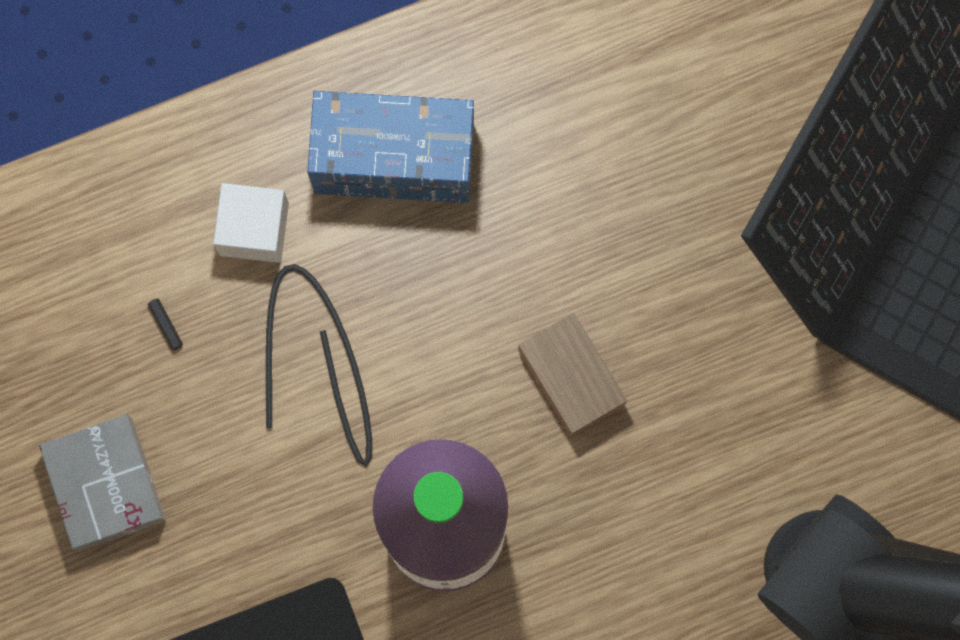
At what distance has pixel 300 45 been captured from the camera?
8.891 ft

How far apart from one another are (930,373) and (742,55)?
28.5cm

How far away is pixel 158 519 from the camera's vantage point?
167.3 cm

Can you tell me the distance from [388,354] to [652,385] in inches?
7.93

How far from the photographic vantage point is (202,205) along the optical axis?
68.43 inches

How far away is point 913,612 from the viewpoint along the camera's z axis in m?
1.29

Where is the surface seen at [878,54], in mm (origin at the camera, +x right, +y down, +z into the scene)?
(281, -187, 1597)

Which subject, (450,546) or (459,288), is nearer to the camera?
(450,546)

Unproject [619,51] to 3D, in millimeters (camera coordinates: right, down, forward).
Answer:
(108, -208, 1758)

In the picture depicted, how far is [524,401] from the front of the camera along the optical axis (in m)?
1.71

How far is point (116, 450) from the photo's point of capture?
167.8 centimetres

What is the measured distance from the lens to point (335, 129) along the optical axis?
1.67 metres

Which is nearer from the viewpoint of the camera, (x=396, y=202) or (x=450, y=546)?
(x=450, y=546)

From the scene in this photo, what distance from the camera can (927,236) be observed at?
172.1cm

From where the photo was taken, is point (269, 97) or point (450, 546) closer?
point (450, 546)

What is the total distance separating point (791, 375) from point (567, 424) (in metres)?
0.18

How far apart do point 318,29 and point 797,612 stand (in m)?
1.53
